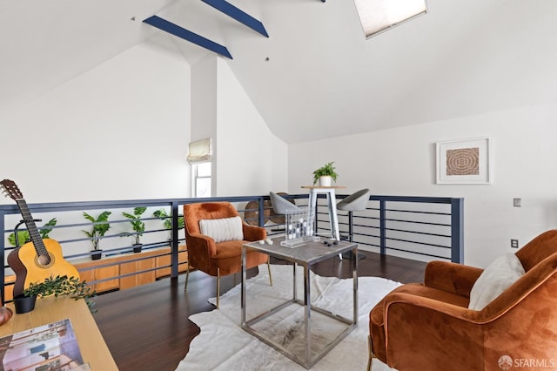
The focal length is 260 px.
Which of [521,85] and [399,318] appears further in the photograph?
[521,85]

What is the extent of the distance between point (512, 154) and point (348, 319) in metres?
2.97

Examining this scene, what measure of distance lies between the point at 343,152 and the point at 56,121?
485 centimetres

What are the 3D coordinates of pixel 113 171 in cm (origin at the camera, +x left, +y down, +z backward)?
(300, -26, -475)

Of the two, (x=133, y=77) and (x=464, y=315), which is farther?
(x=133, y=77)

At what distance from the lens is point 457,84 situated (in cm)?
330

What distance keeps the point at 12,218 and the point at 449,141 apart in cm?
643

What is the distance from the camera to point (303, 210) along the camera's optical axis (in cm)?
226

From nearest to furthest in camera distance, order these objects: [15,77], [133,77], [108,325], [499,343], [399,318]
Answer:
[499,343] < [399,318] < [108,325] < [15,77] < [133,77]

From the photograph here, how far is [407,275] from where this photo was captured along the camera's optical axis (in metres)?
3.14

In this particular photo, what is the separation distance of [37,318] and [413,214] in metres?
4.34

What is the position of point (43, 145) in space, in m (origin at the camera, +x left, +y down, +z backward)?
(3.71, -0.64, -4.12)

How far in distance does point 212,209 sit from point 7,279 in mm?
3124

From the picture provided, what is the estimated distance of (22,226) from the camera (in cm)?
415

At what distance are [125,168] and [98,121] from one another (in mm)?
910

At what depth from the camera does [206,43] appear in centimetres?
444

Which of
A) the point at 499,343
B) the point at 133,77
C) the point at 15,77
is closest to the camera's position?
the point at 499,343

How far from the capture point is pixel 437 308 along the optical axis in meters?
1.06

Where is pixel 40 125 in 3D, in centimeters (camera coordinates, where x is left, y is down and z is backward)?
(372, -93, -409)

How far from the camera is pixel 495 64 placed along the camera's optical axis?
9.74 ft

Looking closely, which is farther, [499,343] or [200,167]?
[200,167]

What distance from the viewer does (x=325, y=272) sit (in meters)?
3.23

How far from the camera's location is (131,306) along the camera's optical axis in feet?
7.70
